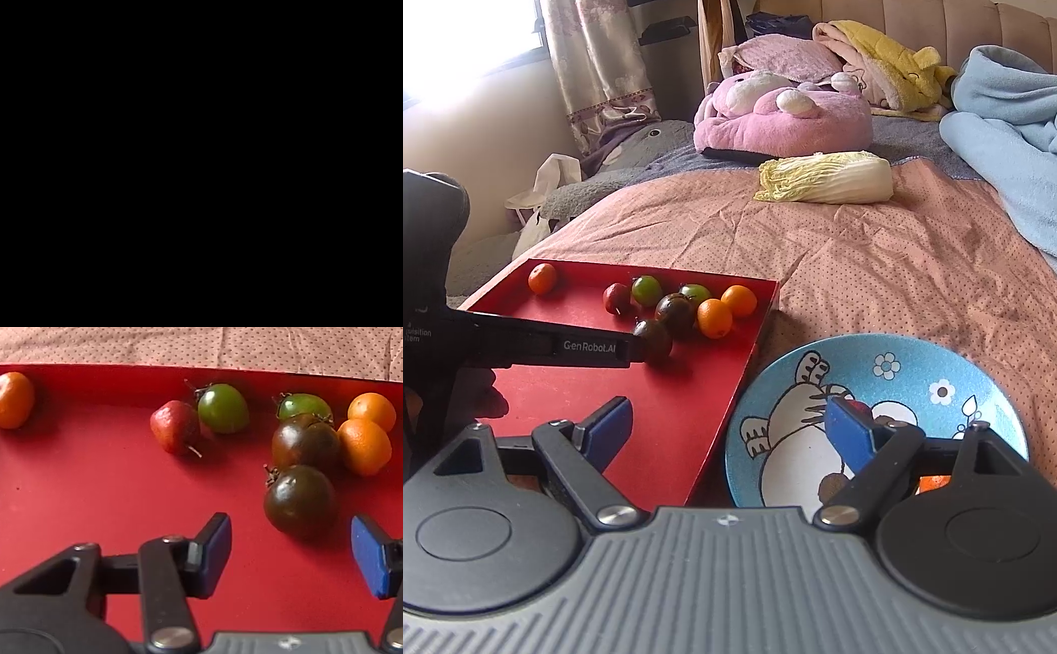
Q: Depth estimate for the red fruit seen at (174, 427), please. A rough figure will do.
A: Measured from the camera, the red fruit seen at (174, 427) is 0.23 m away.
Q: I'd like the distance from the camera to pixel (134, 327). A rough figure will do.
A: In this image, the depth of pixel (134, 327) is roughly 0.34 m.
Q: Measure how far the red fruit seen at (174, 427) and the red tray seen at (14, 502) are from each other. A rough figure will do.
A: In the real scene, the red fruit seen at (174, 427) and the red tray seen at (14, 502) are separated by 0.11 m, point to point.
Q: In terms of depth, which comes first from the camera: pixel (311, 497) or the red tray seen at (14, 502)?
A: In the comparison between pixel (311, 497) and the red tray seen at (14, 502), the closer to the camera is pixel (311, 497).
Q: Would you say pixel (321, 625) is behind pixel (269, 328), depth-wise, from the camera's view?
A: no
